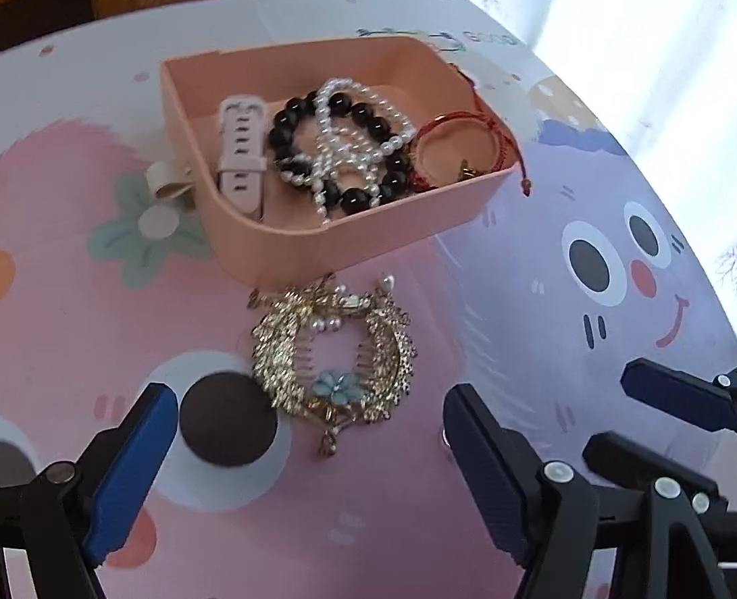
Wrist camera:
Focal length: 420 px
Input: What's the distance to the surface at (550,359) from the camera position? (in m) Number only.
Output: 0.220
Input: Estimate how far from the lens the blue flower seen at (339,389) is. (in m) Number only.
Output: 0.173
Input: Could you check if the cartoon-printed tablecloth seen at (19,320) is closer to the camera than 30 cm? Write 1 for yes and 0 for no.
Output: 1
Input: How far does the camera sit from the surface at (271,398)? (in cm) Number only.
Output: 16.9
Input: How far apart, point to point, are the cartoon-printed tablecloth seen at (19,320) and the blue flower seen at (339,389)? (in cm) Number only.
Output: 15.6
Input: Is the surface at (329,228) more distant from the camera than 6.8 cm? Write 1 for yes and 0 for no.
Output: 1
